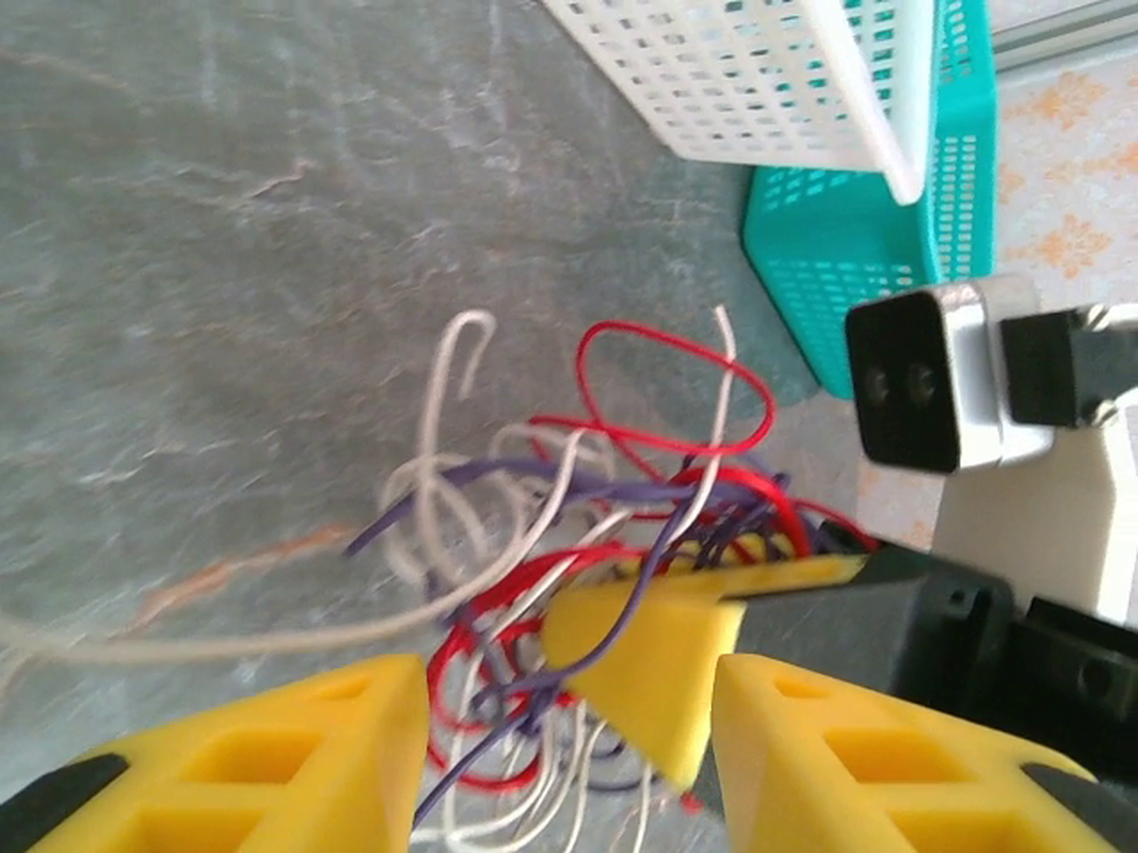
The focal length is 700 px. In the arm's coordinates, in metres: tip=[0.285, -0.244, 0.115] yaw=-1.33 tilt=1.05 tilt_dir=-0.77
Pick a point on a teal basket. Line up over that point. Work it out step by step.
Teal basket: at (831, 244)
Going straight down, the gripper lands at: (182, 599)
Error right in the image ~ 0.299 m
Error up in the image ~ 0.137 m
Image right, in the arm's axes = (cos(yaw), sin(yaw)) = (cos(-1.33), sin(-1.33)) = (0.238, -0.971)
Image up, in the arm's axes = (-sin(yaw), cos(yaw)) = (0.971, 0.238)
Move = error right * image right + error up * image up = 0.299 * (0.238, -0.971) + 0.137 * (0.971, 0.238) = (0.204, -0.258) m
New position = tip + move = (0.285, -0.244) + (0.204, -0.258) = (0.489, -0.502) m
Length of the move = sqrt(0.204**2 + (-0.258)**2) = 0.329 m
Lined up to begin with (within 0.02 m)? 0.329 >= 0.02, so no
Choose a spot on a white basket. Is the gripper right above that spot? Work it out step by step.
White basket: at (815, 84)
Going straight down, the gripper lands at: (182, 599)
Error right in the image ~ 0.159 m
Error up in the image ~ 0.152 m
Image right, in the arm's axes = (cos(yaw), sin(yaw)) = (cos(-1.33), sin(-1.33)) = (0.238, -0.971)
Image up, in the arm's axes = (-sin(yaw), cos(yaw)) = (0.971, 0.238)
Move = error right * image right + error up * image up = 0.159 * (0.238, -0.971) + 0.152 * (0.971, 0.238) = (0.185, -0.118) m
New position = tip + move = (0.285, -0.244) + (0.185, -0.118) = (0.470, -0.362) m
Length of the move = sqrt(0.185**2 + (-0.118)**2) = 0.219 m
Lined up (within 0.02 m)? 0.219 >= 0.02, so no
